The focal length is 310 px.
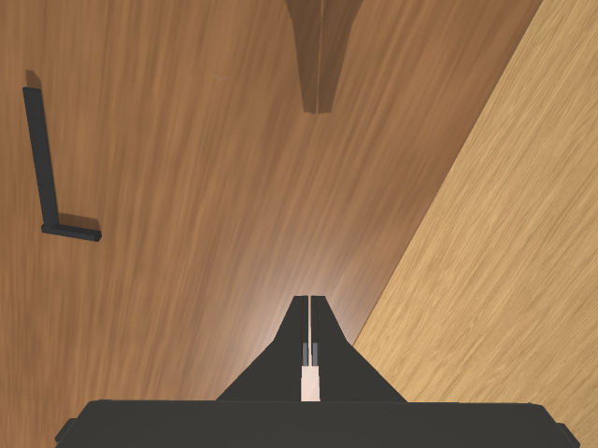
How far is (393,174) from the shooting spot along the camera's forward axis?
6.64 inches

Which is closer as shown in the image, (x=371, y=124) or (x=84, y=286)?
(x=371, y=124)

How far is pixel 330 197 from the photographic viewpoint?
0.575 ft

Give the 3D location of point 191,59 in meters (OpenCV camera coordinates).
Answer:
(-0.053, -0.080, 0.152)

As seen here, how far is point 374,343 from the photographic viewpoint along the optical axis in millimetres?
1004

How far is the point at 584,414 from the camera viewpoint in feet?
3.53

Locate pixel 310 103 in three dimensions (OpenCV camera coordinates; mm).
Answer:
(6, -61, 157)

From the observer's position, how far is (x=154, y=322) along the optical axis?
0.702ft

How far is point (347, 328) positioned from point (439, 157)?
121 millimetres

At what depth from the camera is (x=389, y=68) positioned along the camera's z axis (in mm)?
150

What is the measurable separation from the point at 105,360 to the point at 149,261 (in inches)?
3.79

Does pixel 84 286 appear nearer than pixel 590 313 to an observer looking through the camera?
Yes

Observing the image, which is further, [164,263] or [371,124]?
[164,263]

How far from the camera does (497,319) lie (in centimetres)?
94.9

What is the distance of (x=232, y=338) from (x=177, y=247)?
75 mm

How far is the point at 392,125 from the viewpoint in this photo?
0.523 ft

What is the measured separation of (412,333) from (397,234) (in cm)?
92.0

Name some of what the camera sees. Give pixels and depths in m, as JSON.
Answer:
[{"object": "hex key", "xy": [46, 171], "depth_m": 0.172}]
